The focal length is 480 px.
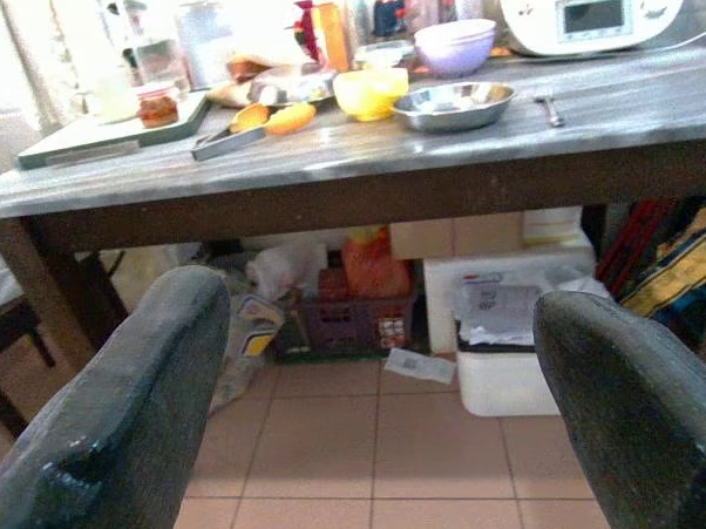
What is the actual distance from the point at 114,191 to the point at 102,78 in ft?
1.21

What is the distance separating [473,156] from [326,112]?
332mm

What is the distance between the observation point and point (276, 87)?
78.5 cm

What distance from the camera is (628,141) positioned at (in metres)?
0.51

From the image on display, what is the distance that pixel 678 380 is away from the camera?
0.214ft

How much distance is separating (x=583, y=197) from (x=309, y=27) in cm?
62.0

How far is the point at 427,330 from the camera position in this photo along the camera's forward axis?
4.205 ft

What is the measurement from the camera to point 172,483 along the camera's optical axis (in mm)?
73

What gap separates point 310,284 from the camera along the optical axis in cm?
129.0

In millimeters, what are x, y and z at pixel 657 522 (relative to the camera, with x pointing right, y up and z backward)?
(42, -36, -66)

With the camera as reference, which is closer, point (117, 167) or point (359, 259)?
point (117, 167)

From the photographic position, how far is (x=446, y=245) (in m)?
1.12

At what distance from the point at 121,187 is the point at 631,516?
65.7 cm

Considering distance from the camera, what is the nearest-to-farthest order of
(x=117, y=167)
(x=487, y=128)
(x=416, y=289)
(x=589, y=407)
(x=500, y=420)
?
(x=589, y=407) → (x=487, y=128) → (x=117, y=167) → (x=500, y=420) → (x=416, y=289)

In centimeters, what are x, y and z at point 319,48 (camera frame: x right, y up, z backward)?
(-6.2, 39.9, -88.1)

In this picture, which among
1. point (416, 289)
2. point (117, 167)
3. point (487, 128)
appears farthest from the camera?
point (416, 289)

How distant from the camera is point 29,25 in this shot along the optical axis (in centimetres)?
111.9

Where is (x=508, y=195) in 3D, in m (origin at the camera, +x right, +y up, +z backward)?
(0.191, 0.085, -0.587)

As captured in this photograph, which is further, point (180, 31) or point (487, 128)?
point (180, 31)

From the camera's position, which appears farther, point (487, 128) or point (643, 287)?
point (643, 287)

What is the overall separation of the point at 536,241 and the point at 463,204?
0.61m

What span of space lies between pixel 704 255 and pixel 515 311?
1.137ft

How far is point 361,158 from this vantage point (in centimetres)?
55.3
